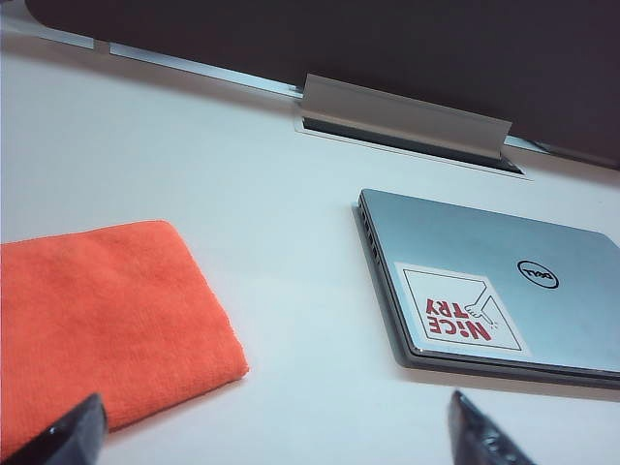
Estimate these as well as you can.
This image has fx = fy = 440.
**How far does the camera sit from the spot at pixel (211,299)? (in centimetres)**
Around 29.6 cm

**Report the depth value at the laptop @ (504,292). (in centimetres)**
Around 38.7 cm

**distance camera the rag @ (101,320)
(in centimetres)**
Around 26.3 cm

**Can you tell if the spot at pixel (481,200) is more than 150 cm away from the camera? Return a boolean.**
False

